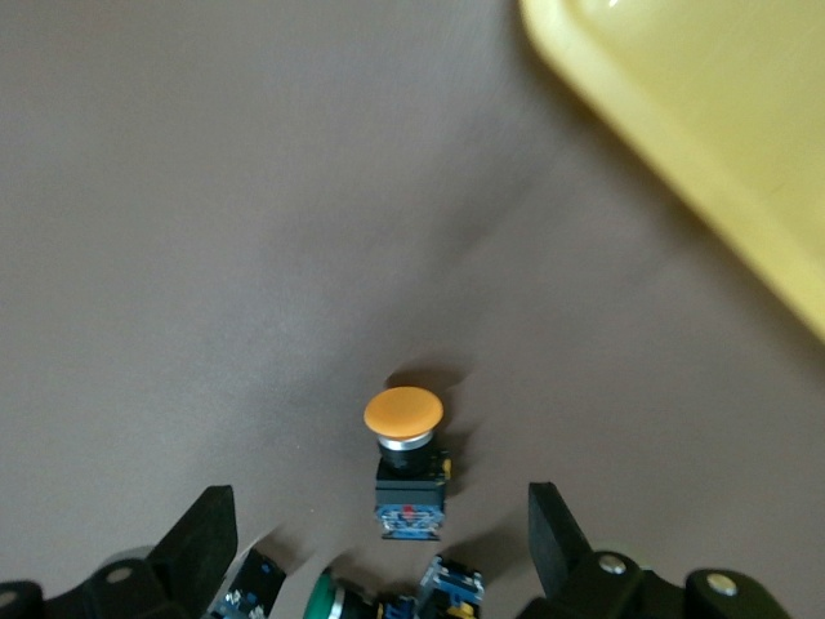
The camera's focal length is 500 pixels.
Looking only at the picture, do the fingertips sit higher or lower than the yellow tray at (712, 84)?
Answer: lower
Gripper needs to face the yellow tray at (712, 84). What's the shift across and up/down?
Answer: right by 13.4 cm / up by 14.8 cm
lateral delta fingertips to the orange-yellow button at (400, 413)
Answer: right by 0.4 cm
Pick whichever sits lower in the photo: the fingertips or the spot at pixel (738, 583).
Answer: the spot at pixel (738, 583)
